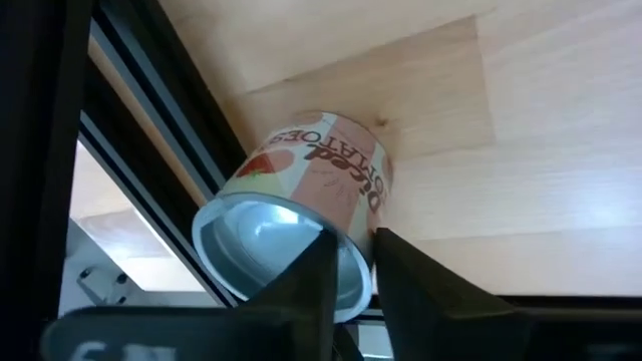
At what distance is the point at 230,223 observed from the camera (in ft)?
0.416

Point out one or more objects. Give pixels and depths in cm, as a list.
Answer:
- tomato can (300,205): 9.4 cm

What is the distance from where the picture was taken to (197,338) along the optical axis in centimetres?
3.6

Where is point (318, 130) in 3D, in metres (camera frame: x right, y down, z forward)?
(-0.002, -0.020, 0.122)

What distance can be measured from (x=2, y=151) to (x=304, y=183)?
3.02 inches

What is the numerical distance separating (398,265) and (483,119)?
7.3 cm

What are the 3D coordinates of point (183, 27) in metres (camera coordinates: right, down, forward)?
(-0.058, -0.064, 0.132)

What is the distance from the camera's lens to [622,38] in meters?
0.094

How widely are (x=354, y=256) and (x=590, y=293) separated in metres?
0.135

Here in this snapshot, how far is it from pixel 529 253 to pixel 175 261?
0.785 ft

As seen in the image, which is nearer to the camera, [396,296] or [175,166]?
[396,296]

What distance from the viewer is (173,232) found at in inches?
7.85

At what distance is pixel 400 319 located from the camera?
77mm

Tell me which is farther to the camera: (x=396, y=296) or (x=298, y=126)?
(x=298, y=126)

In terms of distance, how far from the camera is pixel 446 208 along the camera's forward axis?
14.9cm

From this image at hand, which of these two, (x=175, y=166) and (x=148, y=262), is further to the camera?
(x=148, y=262)

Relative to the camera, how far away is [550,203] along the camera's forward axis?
13.2 centimetres

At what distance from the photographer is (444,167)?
5.38 inches
